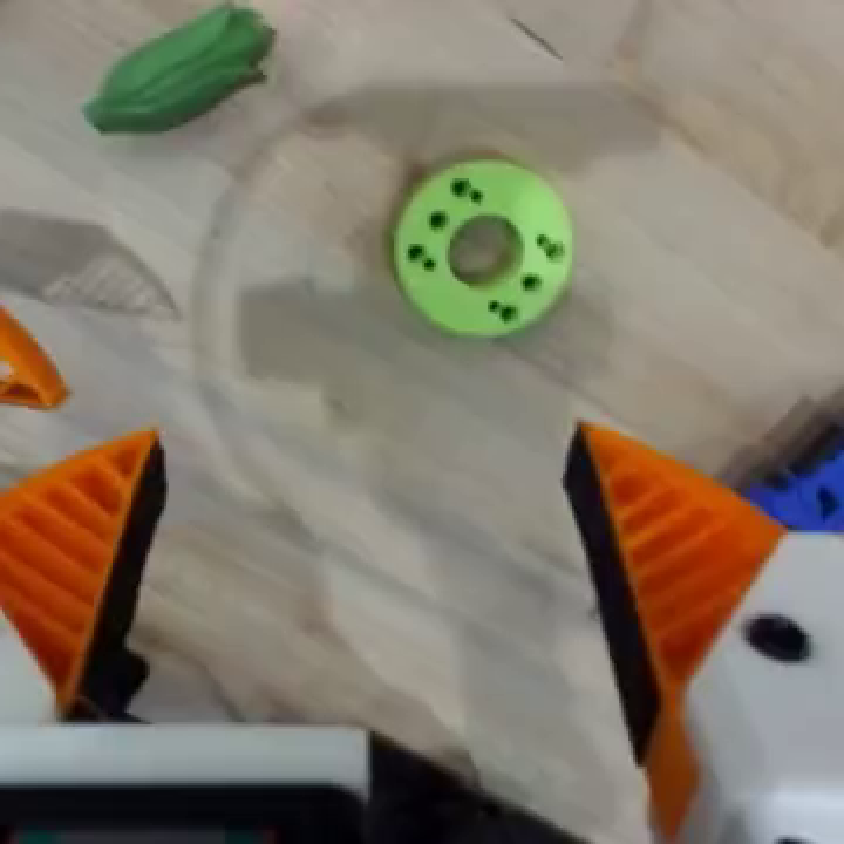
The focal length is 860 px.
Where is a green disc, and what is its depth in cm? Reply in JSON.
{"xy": [486, 305], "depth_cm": 43.5}
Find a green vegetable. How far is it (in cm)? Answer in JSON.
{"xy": [188, 69], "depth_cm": 39.1}
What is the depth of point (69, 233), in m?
0.444
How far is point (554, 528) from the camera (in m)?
0.494
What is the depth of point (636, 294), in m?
0.455
